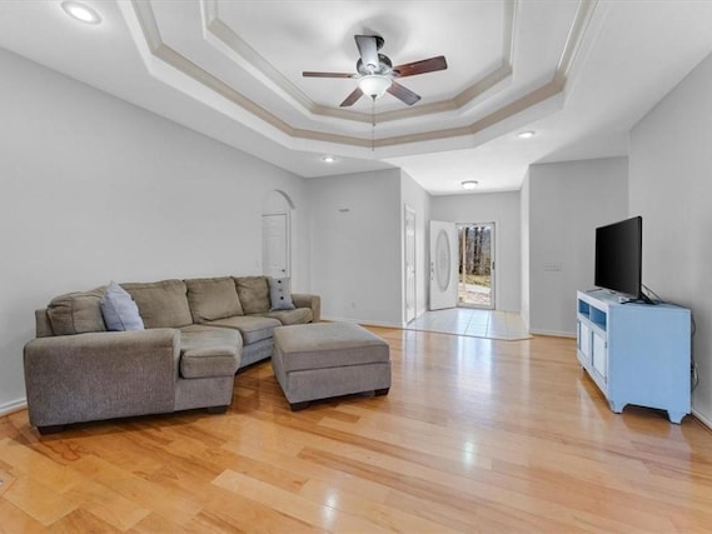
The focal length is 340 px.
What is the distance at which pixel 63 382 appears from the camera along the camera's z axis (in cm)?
208

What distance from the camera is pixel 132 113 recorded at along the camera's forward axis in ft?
10.7

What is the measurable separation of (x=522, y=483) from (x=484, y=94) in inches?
136

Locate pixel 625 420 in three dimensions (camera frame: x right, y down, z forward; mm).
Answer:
(1887, 1083, 2467)

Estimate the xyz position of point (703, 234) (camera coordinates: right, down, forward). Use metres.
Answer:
(2.41, -0.23, 2.46)

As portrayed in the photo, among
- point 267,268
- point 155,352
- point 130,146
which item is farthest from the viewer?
point 267,268

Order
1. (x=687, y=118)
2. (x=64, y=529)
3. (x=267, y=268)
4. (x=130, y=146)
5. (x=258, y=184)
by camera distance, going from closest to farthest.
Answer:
(x=64, y=529) → (x=687, y=118) → (x=130, y=146) → (x=258, y=184) → (x=267, y=268)

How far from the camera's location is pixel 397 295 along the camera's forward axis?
552cm

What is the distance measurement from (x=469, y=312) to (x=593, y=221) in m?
2.99

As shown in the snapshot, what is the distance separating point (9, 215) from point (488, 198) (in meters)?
7.64

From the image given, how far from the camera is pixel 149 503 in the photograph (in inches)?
61.6

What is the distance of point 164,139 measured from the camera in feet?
11.7

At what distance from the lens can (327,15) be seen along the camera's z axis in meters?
2.48

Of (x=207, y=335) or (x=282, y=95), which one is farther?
(x=282, y=95)

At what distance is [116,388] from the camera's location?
2.18m

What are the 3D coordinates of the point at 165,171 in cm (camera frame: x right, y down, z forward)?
(-206, -102, 361)

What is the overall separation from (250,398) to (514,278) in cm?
634

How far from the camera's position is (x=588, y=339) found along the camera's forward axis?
3.14 meters

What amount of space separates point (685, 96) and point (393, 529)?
3554 millimetres

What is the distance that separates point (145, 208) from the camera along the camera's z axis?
3.39 metres

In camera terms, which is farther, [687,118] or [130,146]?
[130,146]

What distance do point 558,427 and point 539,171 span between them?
3.92 m

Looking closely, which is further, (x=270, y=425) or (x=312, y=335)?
(x=312, y=335)
